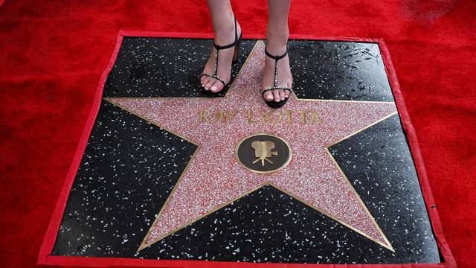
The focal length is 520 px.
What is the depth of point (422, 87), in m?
1.688
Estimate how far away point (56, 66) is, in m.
1.739
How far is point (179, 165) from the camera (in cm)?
147.4
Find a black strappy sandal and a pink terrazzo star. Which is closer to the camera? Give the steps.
Black strappy sandal: pixel (216, 62), depth ≈ 165.9 cm
Pink terrazzo star: pixel (236, 179), depth ≈ 144.8 cm
Compare the depths: 144.8 < 165.9
Answer: pink terrazzo star
